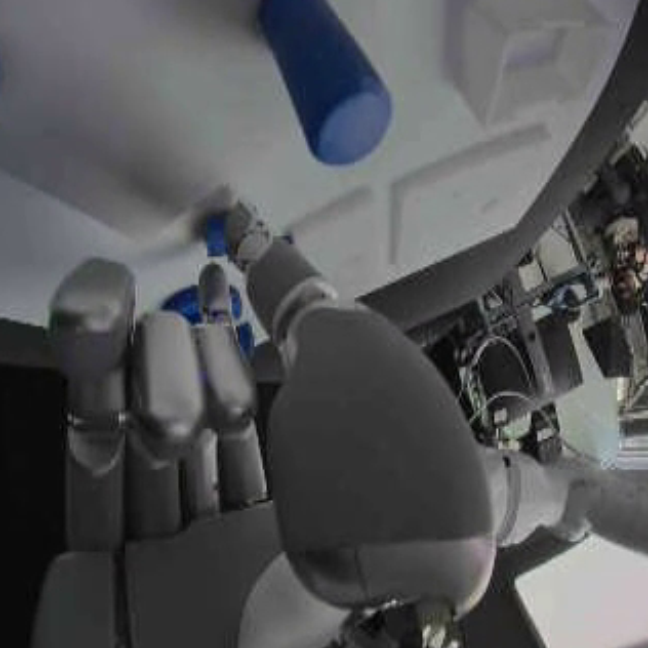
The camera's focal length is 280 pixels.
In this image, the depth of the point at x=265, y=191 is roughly 13 cm.
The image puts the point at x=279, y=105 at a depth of 9 cm.
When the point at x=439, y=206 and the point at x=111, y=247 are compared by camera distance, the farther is the point at x=439, y=206.
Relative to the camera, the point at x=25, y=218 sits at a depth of 6 cm.
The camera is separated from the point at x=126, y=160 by 8 cm.
